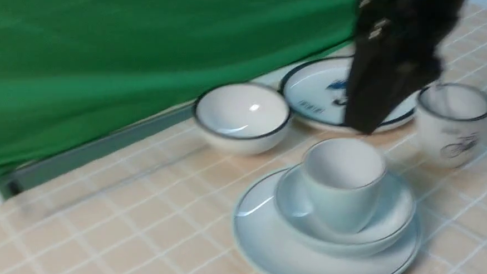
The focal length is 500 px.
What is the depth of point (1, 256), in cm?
48.8
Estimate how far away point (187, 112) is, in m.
0.667
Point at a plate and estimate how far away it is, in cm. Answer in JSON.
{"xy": [312, 272], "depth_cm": 45.2}
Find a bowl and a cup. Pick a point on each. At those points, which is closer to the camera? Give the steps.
Bowl: pixel (242, 112), depth ≈ 60.7 cm
Cup: pixel (344, 164), depth ≈ 45.7 cm
Comparison: 45.7 < 60.7
Answer: cup
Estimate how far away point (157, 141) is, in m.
0.622
